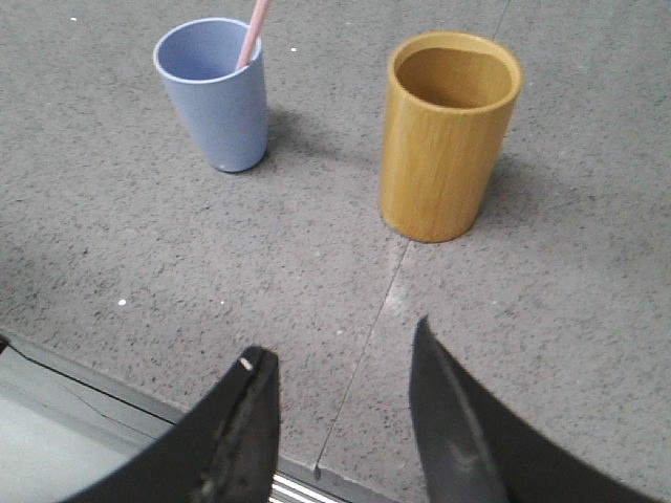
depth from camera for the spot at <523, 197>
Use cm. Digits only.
42.8
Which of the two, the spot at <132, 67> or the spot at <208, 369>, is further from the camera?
spot at <132, 67>
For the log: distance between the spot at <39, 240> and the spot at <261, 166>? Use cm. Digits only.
18.9
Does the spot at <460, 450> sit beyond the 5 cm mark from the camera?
Yes.
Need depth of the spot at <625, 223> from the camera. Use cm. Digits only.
41.0
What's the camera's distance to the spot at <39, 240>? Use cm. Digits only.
41.7
